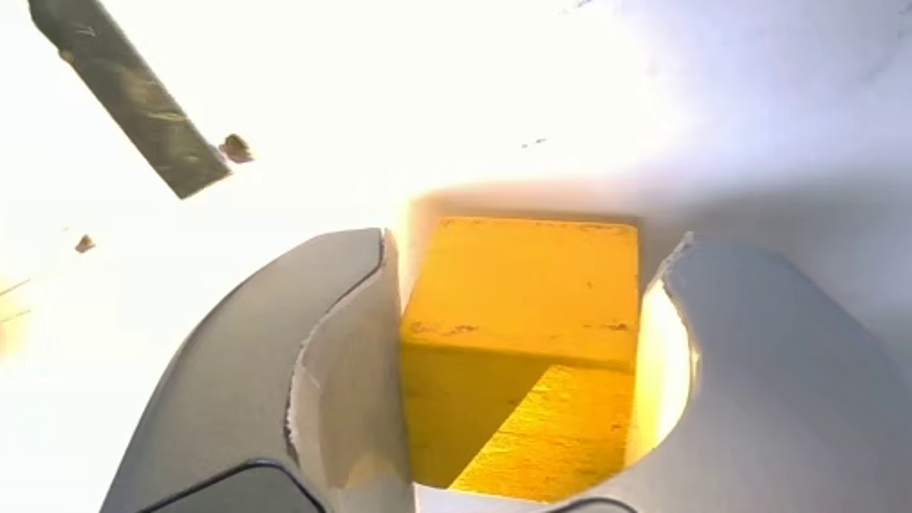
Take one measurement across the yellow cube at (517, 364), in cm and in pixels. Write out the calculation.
True size ~ 5.6 cm
Edge pixels: (511, 496), (524, 220)
Apparent size = sqrt((524 - 511)**2 + (496 - 220)**2) = 276 px
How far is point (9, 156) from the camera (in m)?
0.184
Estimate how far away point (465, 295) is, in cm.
12.6
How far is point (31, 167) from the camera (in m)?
0.185
